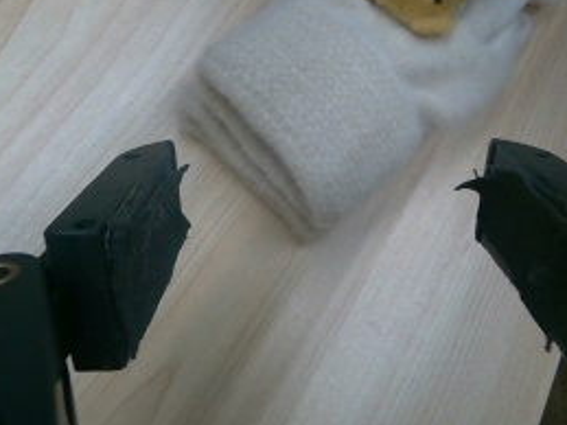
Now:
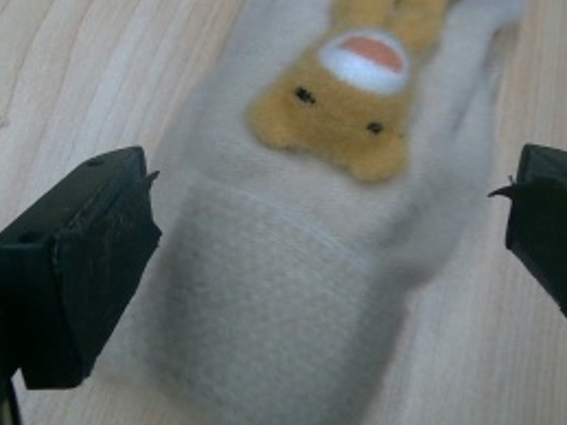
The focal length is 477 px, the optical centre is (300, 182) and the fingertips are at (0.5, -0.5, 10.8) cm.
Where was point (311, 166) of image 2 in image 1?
[385, 14]
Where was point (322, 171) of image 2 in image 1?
[392, 19]
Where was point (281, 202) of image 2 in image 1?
[360, 27]
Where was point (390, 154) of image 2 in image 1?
[441, 22]
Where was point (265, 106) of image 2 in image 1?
out of view
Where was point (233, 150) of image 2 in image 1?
out of view
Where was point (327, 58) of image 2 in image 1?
out of view
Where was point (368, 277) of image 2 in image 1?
[403, 98]
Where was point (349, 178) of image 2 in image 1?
[408, 30]
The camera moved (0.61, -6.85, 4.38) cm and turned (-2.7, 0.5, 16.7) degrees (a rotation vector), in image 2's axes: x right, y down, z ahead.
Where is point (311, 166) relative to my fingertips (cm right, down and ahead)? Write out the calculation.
Same point in image 1: (385, 14)
Lens distortion: small
With the camera's turn undone = (385, 14) rotated by (2.7, -0.5, -16.7) degrees = (326, -28)
Parallax in y = -28 − 166 = -194 px
Pixels from centre = -28 − 182 = -210 px
Depth = (focal length × move down − pixels from centre × move ahead) ÷ parallax = (477 × (-6.85) − (-210) × 4.38) ÷ (-194) = (-3267.45 − (-919.8)) ÷ (-194) = -2347.65 ÷ (-194) = 12.1 cm
Right of the camera = (x − centre x) × depth ÷ focal length = (311 − 300) × 12.1 ÷ 477 = 0.3 cm
Down from the camera = (y − centre y) × depth ÷ focal length = (166 − 182) × 12.1 ÷ 477 = -0.4 cm
From the fingertips = (right, down, depth) − fingertips = (0.3, -0.4, 12.1) − (0.5, -0.5, 10.8) = (-0.2, 0.1, 1.3) cm
Is that point where the fingertips would close? maybe
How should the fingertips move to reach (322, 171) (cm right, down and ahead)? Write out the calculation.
Same point in image 1: (392, 19)
Lens distortion: small
With the camera's turn undone = (392, 19) rotated by (2.7, -0.5, -16.7) degrees = (335, -25)
Parallax in y = -25 − 171 = -196 px
Pixels from centre = -25 − 182 = -207 px
Depth = (focal length × move down − pixels from centre × move ahead) ÷ parallax = (477 × (-6.85) − (-207) × 4.38) ÷ (-196) = (-3267.45 − (-906.66)) ÷ (-196) = -2360.79 ÷ (-196) = 12.0 cm
Right of the camera = (x − centre x) × depth ÷ focal length = (322 − 300) × 12.0 ÷ 477 = 0.6 cm
Down from the camera = (y − centre y) × depth ÷ focal length = (171 − 182) × 12.0 ÷ 477 = -0.3 cm
From the fingertips = (right, down, depth) − fingertips = (0.6, -0.3, 12.0) − (0.5, -0.5, 10.8) = (0.1, 0.2, 1.2) cm
Is that point where the fingertips would close? maybe
